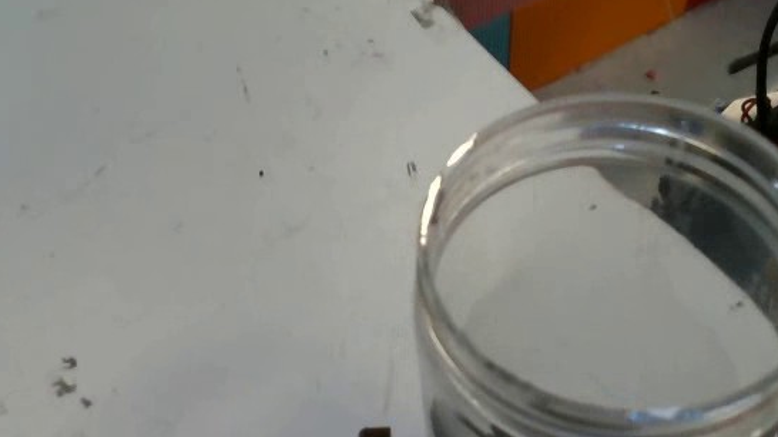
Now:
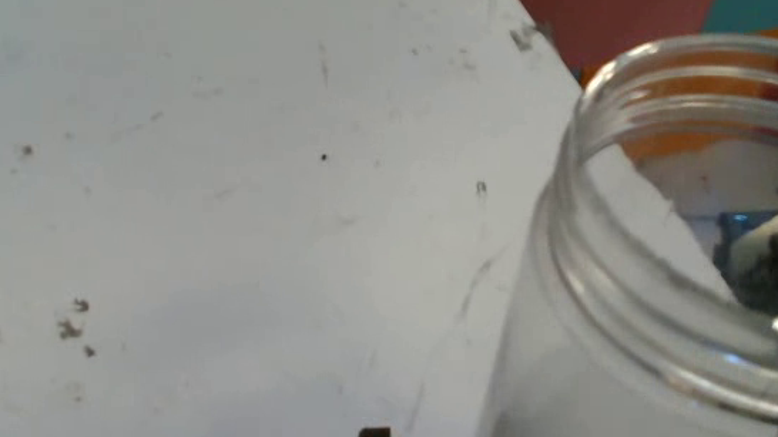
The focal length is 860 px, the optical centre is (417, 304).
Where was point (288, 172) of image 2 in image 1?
[231, 196]
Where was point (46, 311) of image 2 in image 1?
[38, 375]
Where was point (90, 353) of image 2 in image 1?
[87, 404]
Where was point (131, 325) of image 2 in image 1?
[118, 369]
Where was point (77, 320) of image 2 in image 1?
[69, 377]
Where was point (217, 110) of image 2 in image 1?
[154, 152]
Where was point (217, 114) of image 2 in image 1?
[155, 156]
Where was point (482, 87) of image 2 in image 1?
[395, 72]
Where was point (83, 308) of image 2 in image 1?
[71, 365]
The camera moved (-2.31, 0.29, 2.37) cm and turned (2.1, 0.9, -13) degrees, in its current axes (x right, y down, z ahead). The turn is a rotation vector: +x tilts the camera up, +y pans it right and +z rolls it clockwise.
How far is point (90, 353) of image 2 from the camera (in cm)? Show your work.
Same point in image 1: (87, 404)
Lens distortion: small
With the camera's turn undone = (87, 404) rotated by (-2.1, -0.9, 13) degrees = (53, 357)
Shift in x = 53 - 90 = -37 px
Pixels from centre = 53 - 417 = -364 px
Depth = (focal length × move right - pixels from centre × move ahead) / shift = (860 × (-2.31) - (-364) × 2.37) / (-37) = (-1986.6 - (-862.68)) / (-37) = -1123.92 / (-37) = 30.4 cm
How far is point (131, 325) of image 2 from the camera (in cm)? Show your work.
Same point in image 1: (118, 369)
Lens distortion: small
With the camera's turn undone = (118, 369) rotated by (-2.1, -0.9, 13) degrees = (92, 330)
Shift in x = 92 - 131 = -39 px
Pixels from centre = 92 - 417 = -325 px
Depth = (focal length × move right - pixels from centre × move ahead) / shift = (860 × (-2.31) - (-325) × 2.37) / (-39) = (-1986.6 - (-770.25)) / (-39) = -1216.35 / (-39) = 31.2 cm
